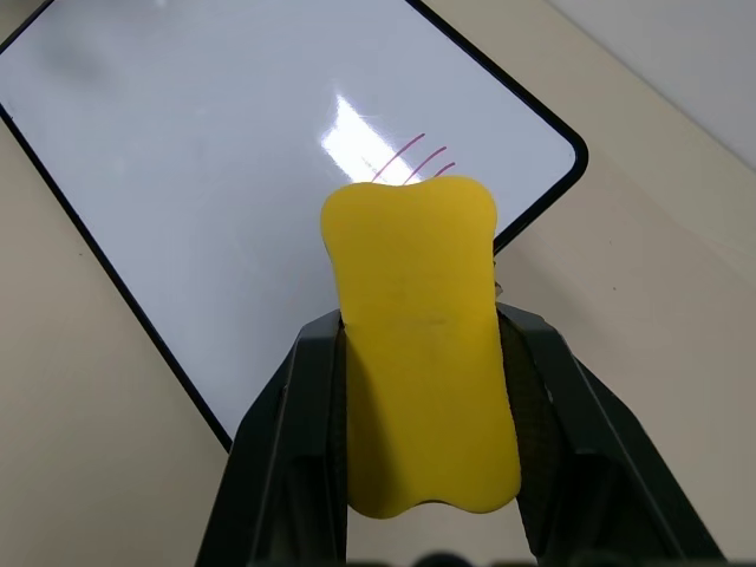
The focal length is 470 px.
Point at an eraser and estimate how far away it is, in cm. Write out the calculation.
Position in the image: (422, 343)
Edge pixels: (405, 185), (436, 502)
Size in the image = √((436 − 405)² + (502 − 185)²) = 319 px
Actual size ≈ 6.1 cm
Distance from the camera = focal length × actual size ÷ size in the image = 470 × 6.1 ÷ 319 = 9.0 cm
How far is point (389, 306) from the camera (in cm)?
9.0
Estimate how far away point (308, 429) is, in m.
0.06
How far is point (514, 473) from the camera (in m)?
0.08
